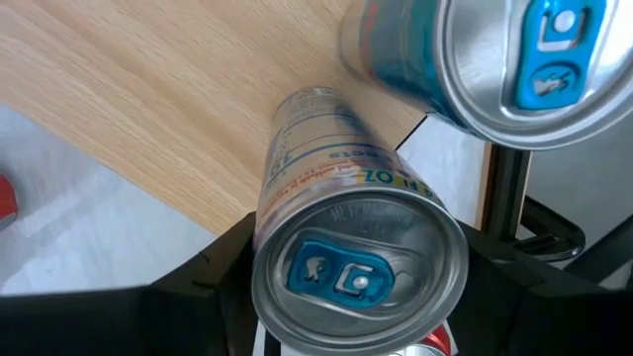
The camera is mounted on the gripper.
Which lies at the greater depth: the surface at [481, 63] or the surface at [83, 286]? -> The surface at [83, 286]
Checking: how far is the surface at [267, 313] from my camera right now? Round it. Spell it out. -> Eight centimetres
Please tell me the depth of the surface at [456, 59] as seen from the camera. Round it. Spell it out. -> Six centimetres
